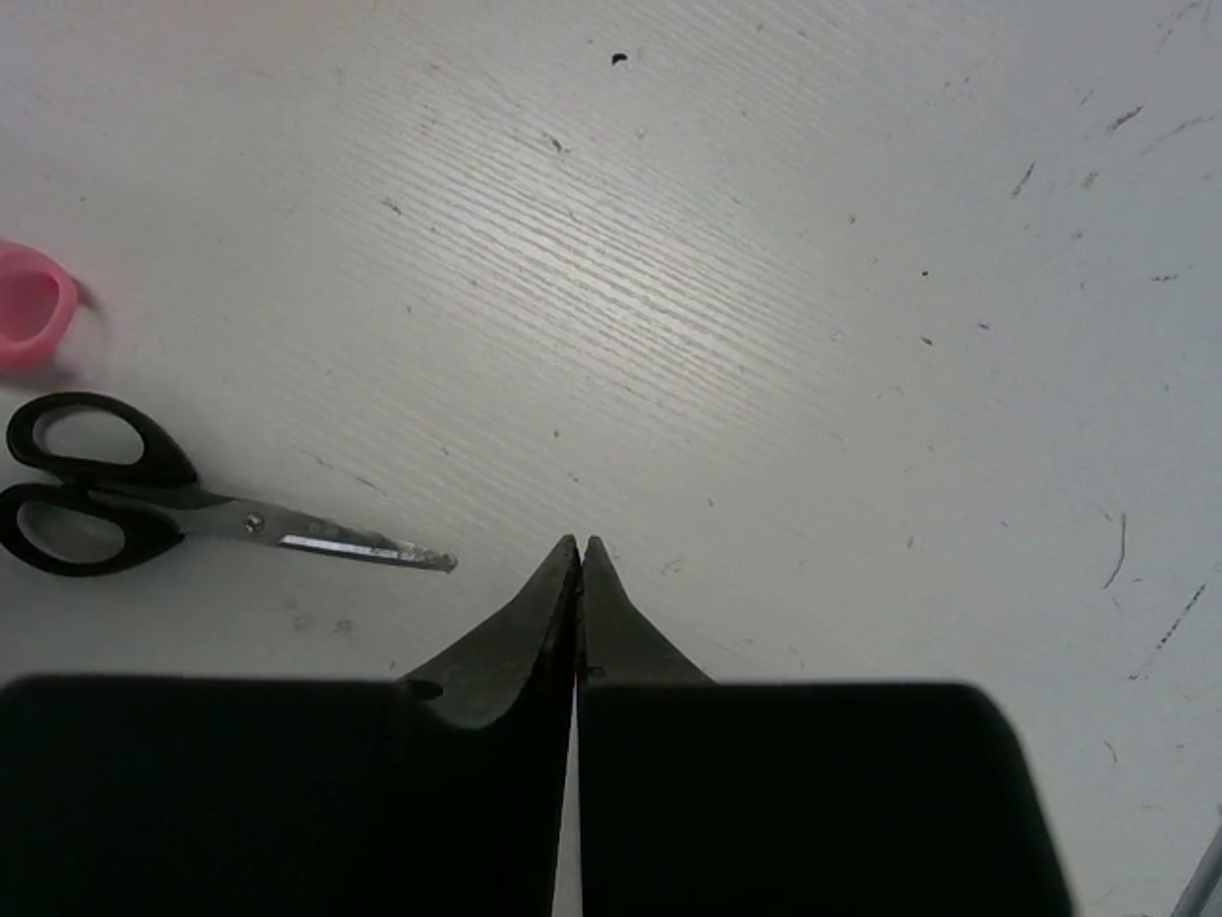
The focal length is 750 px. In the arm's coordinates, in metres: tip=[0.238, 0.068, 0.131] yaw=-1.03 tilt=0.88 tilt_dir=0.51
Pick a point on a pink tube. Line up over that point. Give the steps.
Pink tube: at (35, 287)
Where the gripper would land: (583, 514)
Offset right in the picture ≈ -0.177 m
Offset up in the picture ≈ 0.074 m
Picture right, in the arm's axes = (cos(yaw), sin(yaw)) = (cos(-1.03), sin(-1.03)) = (0.515, -0.857)
Picture up, in the arm's axes = (-sin(yaw), cos(yaw)) = (0.857, 0.515)
Move = offset right * picture right + offset up * picture up = -0.177 * (0.515, -0.857) + 0.074 * (0.857, 0.515) = (-0.028, 0.190) m
Target = tip + move = (0.238, 0.068) + (-0.028, 0.190) = (0.210, 0.258) m
Distance to move = sqrt((-0.028)^2 + 0.190^2) = 0.192 m
Lined up before moving (within 0.02 m)? 0.192 >= 0.02, so no
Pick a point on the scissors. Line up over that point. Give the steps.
Scissors: at (149, 497)
Where the gripper would land: (583, 514)
Offset right in the picture ≈ -0.152 m
Offset up in the picture ≈ 0.006 m
Picture right, in the arm's axes = (cos(yaw), sin(yaw)) = (cos(-1.03), sin(-1.03)) = (0.515, -0.857)
Picture up, in the arm's axes = (-sin(yaw), cos(yaw)) = (0.857, 0.515)
Move = offset right * picture right + offset up * picture up = -0.152 * (0.515, -0.857) + 0.006 * (0.857, 0.515) = (-0.073, 0.133) m
Target = tip + move = (0.238, 0.068) + (-0.073, 0.133) = (0.165, 0.201) m
Distance to move = sqrt((-0.073)^2 + 0.133^2) = 0.152 m
Lined up before moving (within 0.02 m)? 0.152 >= 0.02, so no
